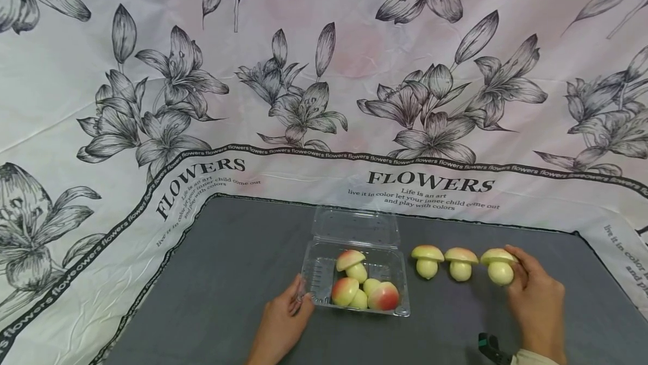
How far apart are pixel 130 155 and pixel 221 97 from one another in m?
0.20

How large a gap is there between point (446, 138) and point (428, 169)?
0.302ft

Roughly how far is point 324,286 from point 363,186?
286mm

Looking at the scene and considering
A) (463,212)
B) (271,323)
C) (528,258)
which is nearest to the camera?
(271,323)

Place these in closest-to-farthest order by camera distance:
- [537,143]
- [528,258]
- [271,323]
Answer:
[271,323]
[528,258]
[537,143]

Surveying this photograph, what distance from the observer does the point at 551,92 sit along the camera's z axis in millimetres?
490

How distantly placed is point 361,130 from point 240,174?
1.148ft

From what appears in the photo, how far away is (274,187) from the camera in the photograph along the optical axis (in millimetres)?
732

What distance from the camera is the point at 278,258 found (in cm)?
61.5

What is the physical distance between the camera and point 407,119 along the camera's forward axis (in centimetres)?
55.4

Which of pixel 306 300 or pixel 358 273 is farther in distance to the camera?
pixel 358 273

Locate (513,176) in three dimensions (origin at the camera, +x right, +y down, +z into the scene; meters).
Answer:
(0.440, -0.016, 0.626)

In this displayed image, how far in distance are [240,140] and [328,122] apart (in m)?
0.22

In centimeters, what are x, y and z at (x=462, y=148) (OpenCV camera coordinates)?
(30.7, -8.4, 59.4)

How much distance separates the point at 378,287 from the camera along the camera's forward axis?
0.52 metres

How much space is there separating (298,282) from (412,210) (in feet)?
1.24

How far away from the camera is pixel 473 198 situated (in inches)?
26.61

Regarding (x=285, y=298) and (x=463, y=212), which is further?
(x=463, y=212)

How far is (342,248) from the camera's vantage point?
60.7cm

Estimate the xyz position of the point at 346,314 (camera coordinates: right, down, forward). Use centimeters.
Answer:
(4.5, 29.2, 53.1)

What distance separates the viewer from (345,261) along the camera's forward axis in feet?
1.87

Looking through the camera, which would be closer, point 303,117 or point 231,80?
point 231,80

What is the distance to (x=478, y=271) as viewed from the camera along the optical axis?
1.948ft
